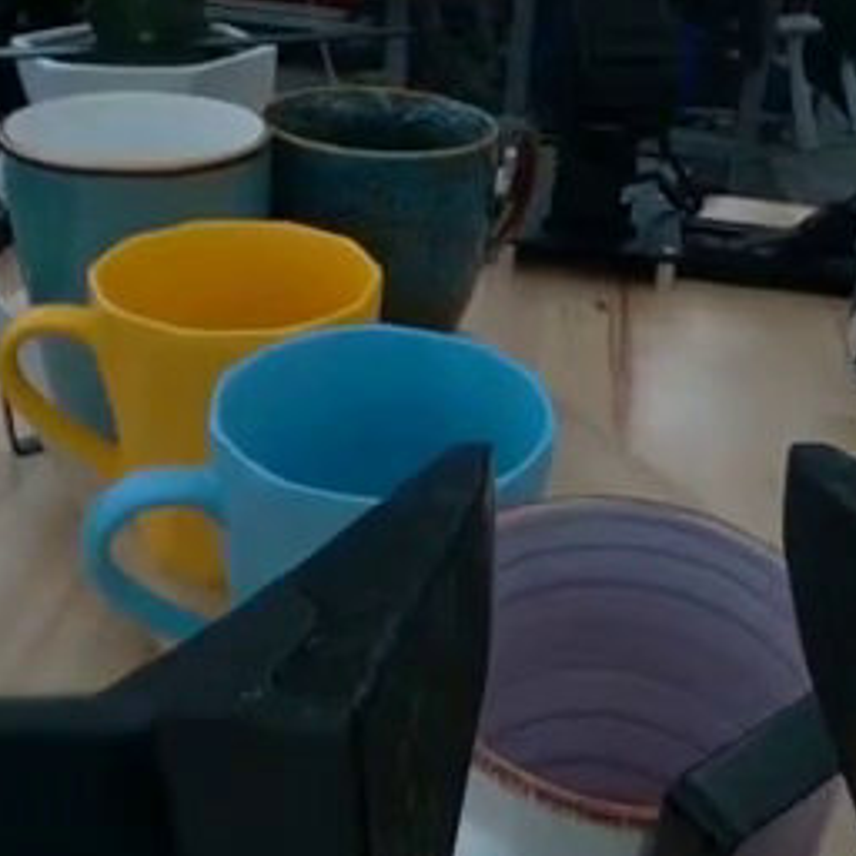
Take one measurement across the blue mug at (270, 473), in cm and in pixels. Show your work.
Real size ~ 12.3 cm
Edges: (83, 548), (531, 371)
Size in the image = sqrt((531 - 83)**2 + (548 - 371)**2) = 482 px
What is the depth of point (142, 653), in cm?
38.5
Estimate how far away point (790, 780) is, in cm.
13.8
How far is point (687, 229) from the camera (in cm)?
78.7
